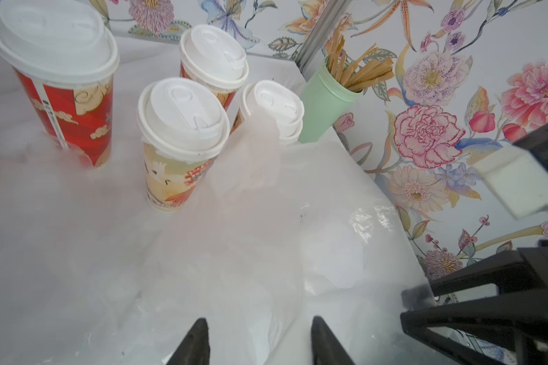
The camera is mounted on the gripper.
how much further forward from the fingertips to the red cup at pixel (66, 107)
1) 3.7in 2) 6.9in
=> 2)
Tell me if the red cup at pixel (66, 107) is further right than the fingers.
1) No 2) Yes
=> 1)
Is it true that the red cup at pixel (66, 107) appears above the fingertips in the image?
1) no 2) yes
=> 2)
